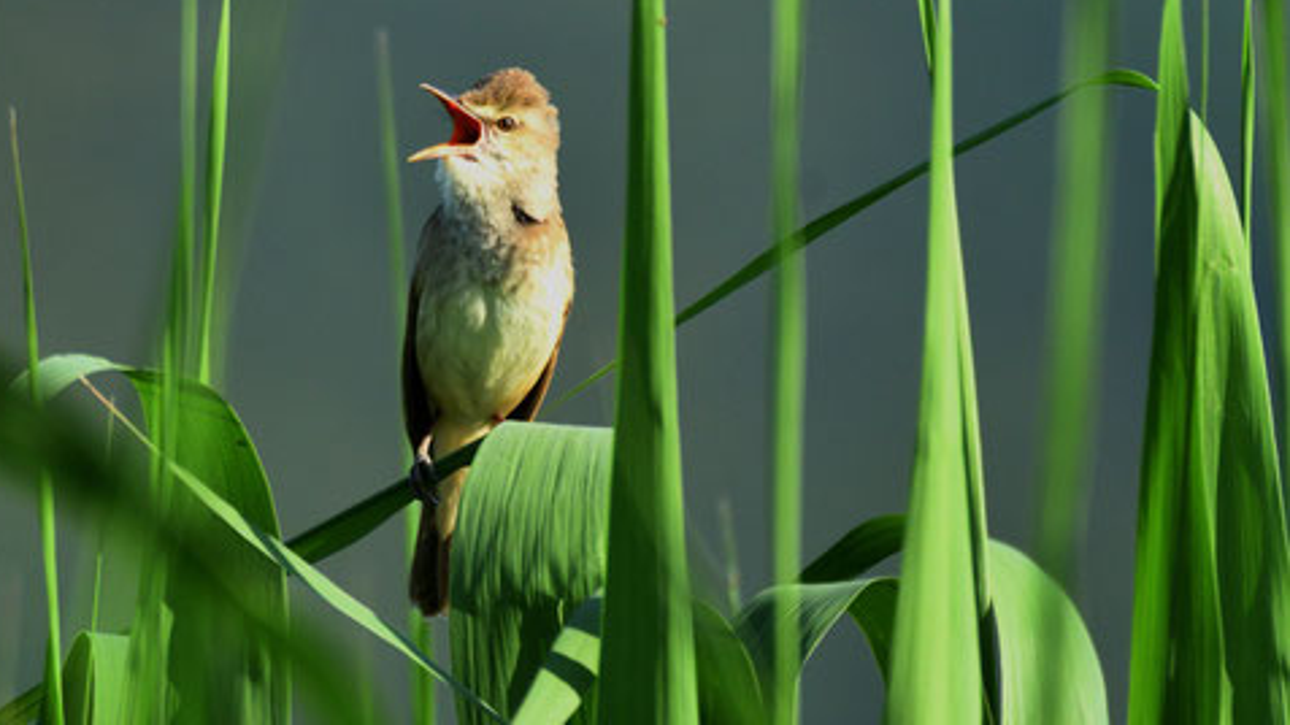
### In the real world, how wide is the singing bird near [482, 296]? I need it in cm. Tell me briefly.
Around 4.7 centimetres, I'd say.

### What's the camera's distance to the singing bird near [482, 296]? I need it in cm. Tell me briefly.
73.5 centimetres or so.

